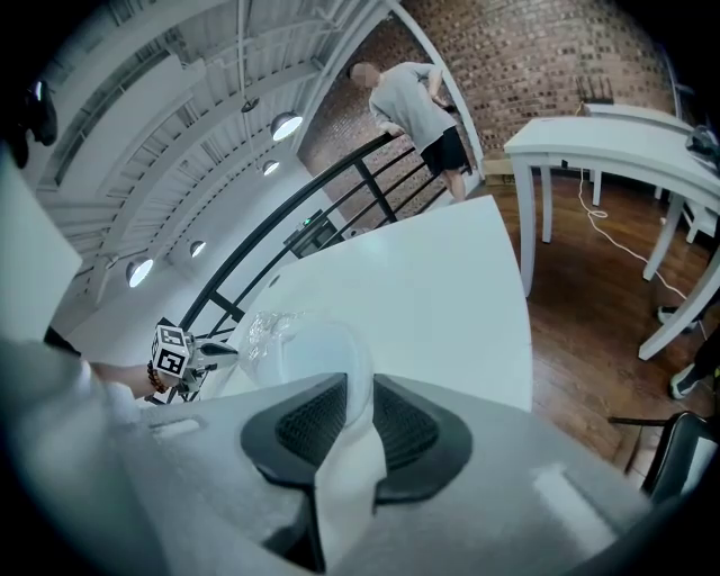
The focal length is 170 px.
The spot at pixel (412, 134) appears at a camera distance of 1.02m.
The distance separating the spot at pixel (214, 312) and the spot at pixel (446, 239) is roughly 5.60m.
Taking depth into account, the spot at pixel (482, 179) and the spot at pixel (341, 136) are 2.86m apart.
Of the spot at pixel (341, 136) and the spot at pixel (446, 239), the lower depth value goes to the spot at pixel (446, 239).
